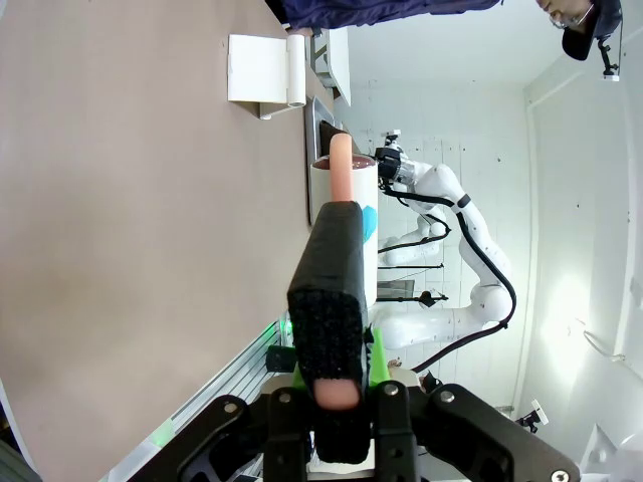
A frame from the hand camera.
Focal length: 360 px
1. does point 617,275 sit further than 400cm away from the lens
[a] Yes
[b] No
[b] No
2. What's the distance from my viewpoint to point 538,222?
[a] 525.0cm
[b] 339.3cm
[b] 339.3cm
3. Distance of point 172,104 from the lens?
[a] 32.6cm
[b] 55.6cm
[c] 19.1cm
[a] 32.6cm
